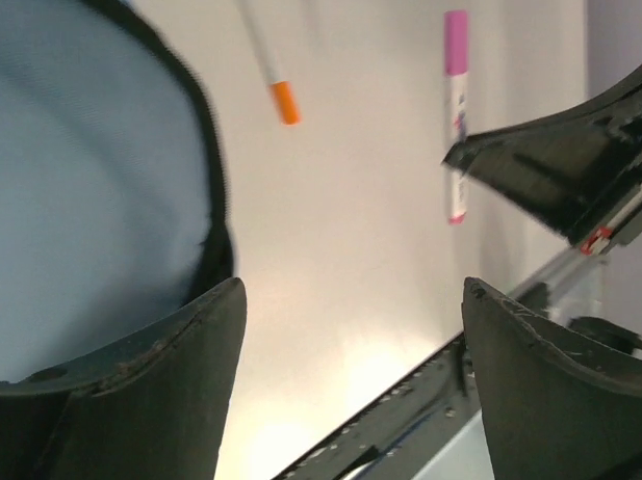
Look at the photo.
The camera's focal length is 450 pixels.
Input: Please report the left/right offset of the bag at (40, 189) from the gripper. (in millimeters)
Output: The side offset from the fingertips to the bag at (40, 189) works out to 127 mm left.
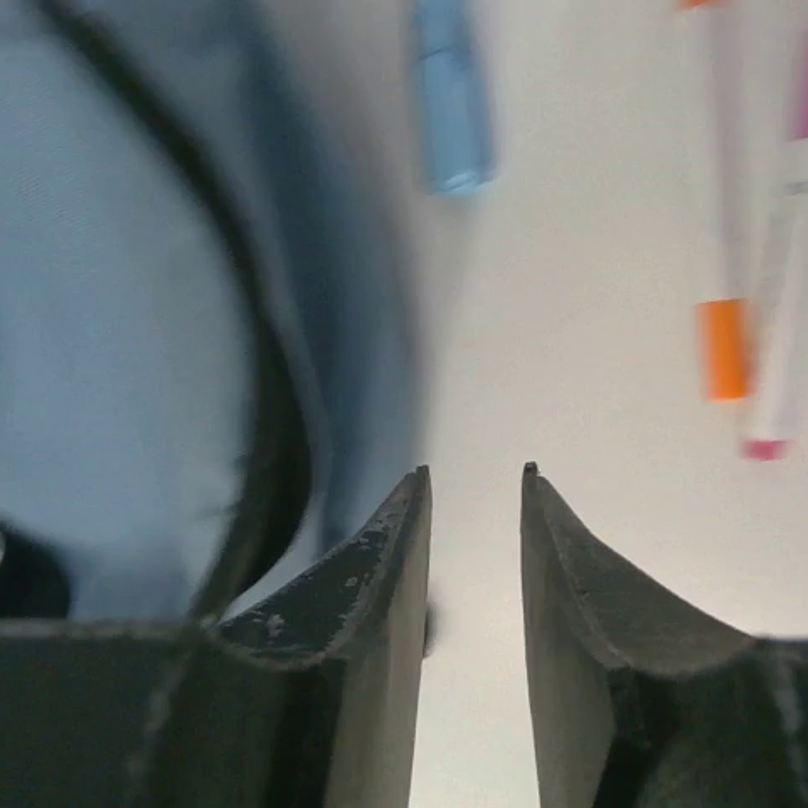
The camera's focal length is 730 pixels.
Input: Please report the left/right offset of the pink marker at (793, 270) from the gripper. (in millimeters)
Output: The side offset from the fingertips to the pink marker at (793, 270) works out to 93 mm right.
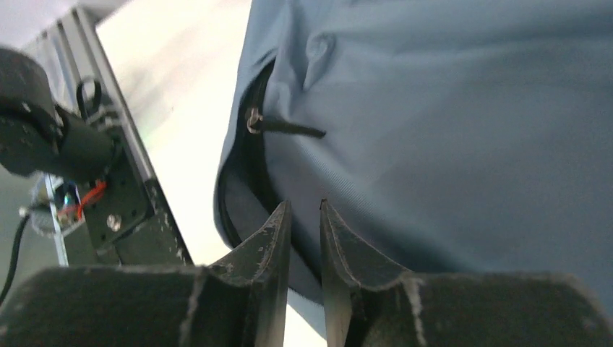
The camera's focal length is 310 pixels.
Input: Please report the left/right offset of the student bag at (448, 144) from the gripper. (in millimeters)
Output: The side offset from the fingertips to the student bag at (448, 144) works out to 87 mm right.
